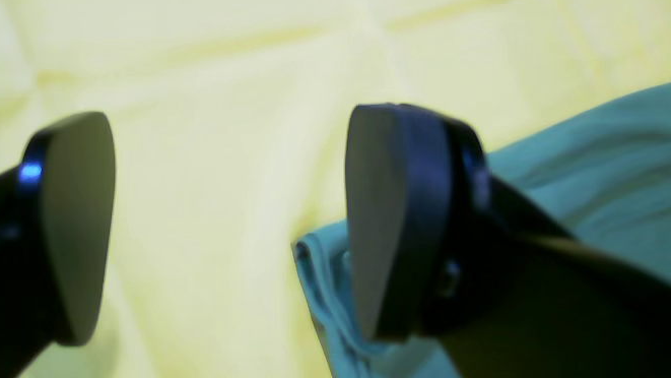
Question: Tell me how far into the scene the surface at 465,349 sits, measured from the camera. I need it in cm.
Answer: 9.0 centimeters, roughly.

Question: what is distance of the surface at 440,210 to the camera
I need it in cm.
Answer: It's 8.3 centimeters away.

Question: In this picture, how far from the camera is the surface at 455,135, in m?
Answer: Approximately 0.088 meters.

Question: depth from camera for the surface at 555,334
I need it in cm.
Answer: It's about 7.3 centimeters away.

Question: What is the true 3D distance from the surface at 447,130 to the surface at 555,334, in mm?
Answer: approx 32 millimeters

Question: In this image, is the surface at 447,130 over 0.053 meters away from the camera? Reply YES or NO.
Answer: YES

